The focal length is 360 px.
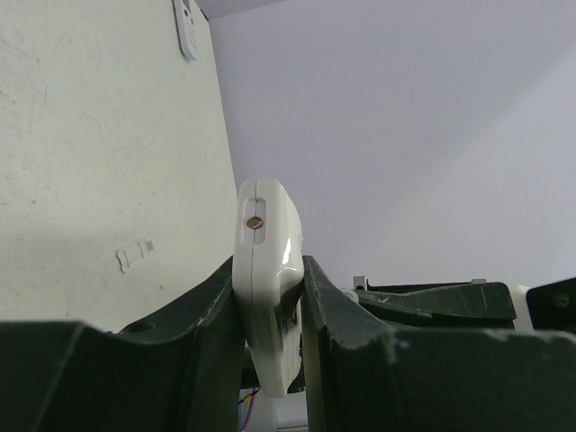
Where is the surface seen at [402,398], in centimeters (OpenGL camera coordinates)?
(1.0, -1.5, -2.9)

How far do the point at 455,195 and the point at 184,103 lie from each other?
614mm

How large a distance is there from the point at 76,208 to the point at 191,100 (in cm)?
39.5

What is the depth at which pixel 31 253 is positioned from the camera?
249 mm

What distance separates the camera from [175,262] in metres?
0.47

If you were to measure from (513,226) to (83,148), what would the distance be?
83.8cm

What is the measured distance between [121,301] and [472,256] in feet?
2.41

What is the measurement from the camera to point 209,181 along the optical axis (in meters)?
0.66

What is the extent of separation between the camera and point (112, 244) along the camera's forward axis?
0.34 meters

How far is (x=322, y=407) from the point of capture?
0.213 feet

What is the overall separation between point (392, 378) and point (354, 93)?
0.89 metres

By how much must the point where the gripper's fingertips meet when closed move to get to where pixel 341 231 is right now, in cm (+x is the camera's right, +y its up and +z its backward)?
(13.5, -1.0, -68.6)

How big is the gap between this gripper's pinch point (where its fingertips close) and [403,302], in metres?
0.08

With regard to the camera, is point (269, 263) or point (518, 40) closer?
point (269, 263)

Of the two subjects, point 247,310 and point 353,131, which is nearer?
point 247,310

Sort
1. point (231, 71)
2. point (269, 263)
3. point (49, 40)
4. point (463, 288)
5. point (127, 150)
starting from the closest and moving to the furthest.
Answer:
point (269, 263) < point (463, 288) < point (49, 40) < point (127, 150) < point (231, 71)

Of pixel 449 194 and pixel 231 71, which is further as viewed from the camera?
pixel 231 71

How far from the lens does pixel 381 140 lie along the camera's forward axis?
0.83 meters

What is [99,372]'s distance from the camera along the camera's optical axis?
0.127 feet

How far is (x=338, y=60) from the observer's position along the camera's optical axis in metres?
0.86

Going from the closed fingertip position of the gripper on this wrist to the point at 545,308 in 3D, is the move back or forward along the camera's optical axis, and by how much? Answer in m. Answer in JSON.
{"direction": "forward", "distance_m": 0.069}

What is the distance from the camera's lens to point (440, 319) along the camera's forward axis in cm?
19.5

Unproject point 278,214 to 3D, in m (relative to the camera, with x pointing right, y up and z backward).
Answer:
(-0.002, 0.002, -0.112)

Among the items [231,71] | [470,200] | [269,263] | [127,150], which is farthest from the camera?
[231,71]

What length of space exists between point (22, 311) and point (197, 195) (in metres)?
0.37

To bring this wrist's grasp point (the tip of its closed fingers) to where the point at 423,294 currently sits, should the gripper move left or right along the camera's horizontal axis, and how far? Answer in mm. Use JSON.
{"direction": "right", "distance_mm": 81}

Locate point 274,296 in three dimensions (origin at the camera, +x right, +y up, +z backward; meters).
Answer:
(-0.003, -0.022, -0.100)
